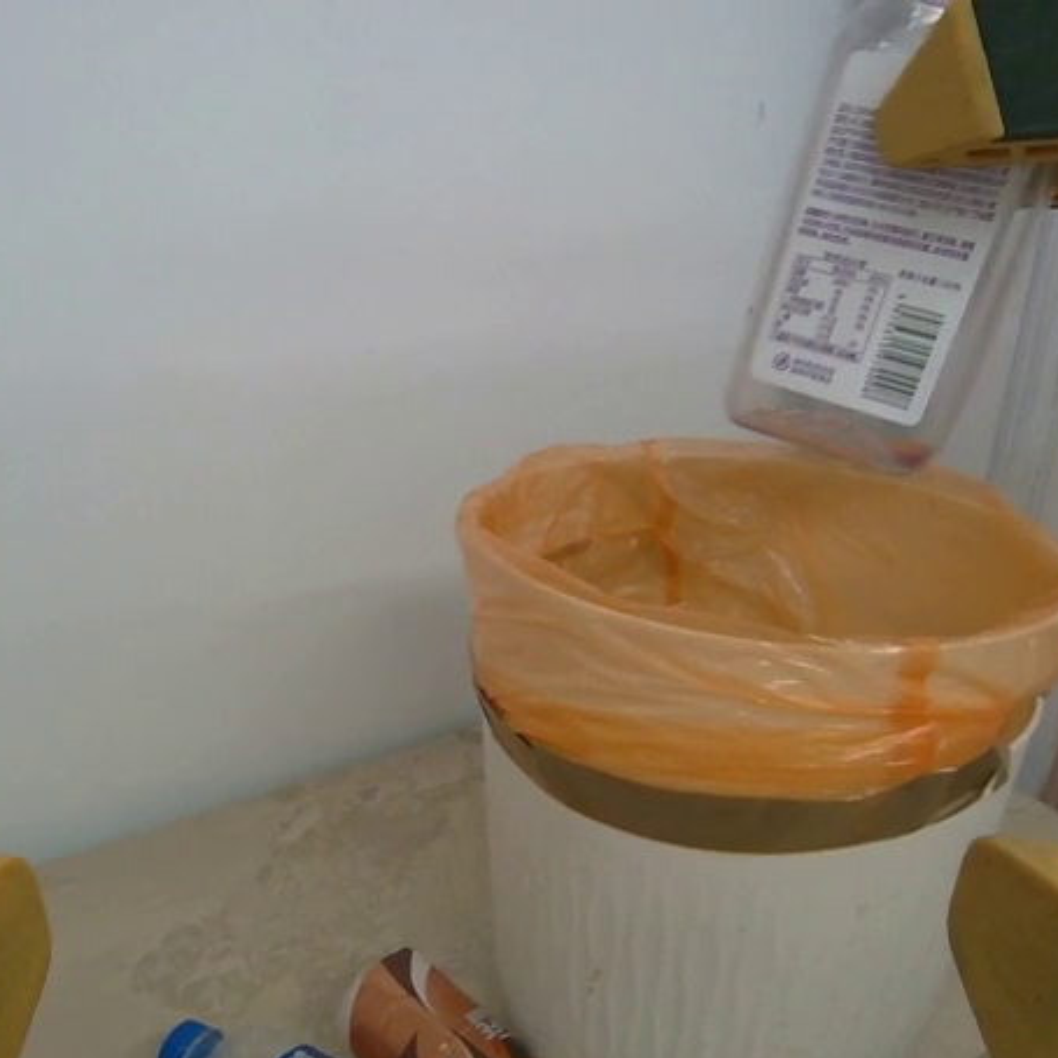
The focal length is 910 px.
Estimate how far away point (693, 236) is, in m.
0.811
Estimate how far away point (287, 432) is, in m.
0.669
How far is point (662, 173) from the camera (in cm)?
77.3
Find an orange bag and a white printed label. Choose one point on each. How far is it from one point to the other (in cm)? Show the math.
Orange bag: at (856, 595), depth ≈ 51.7 cm
White printed label: at (889, 245), depth ≈ 25.1 cm
Offset across the image ≈ 14.9 cm
Depth offset = 51.7 − 25.1 = 26.6 cm
Straight-line distance = √(offset across the image² + depth offset²) = √(14.9² + 26.6²) = 30.5 cm
